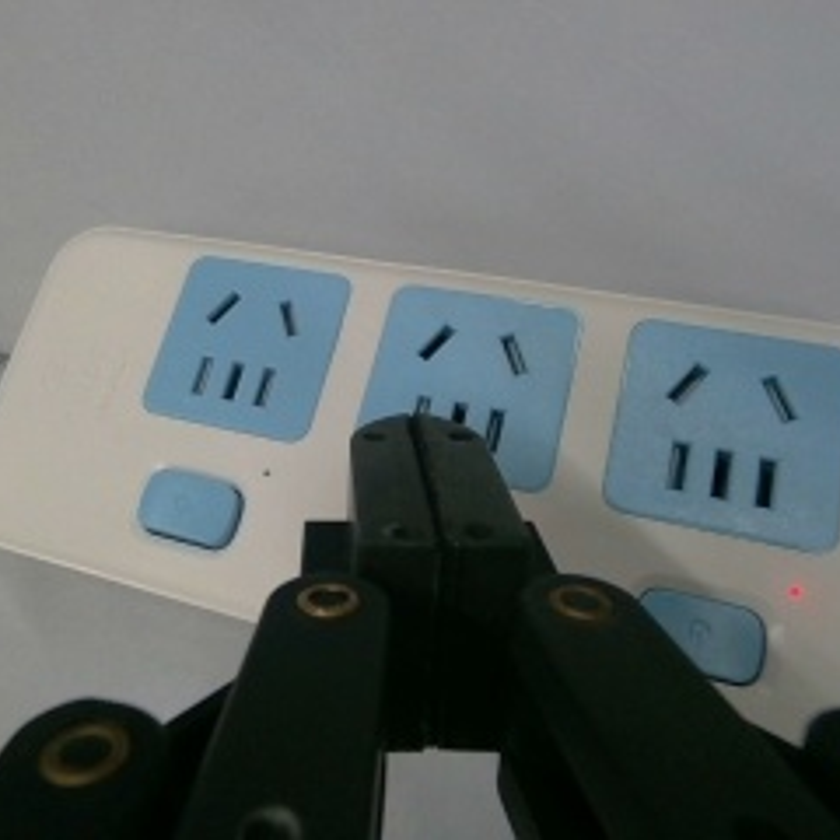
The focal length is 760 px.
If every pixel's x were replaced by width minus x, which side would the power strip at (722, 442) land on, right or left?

Left.

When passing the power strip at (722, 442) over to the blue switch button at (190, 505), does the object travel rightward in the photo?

No.

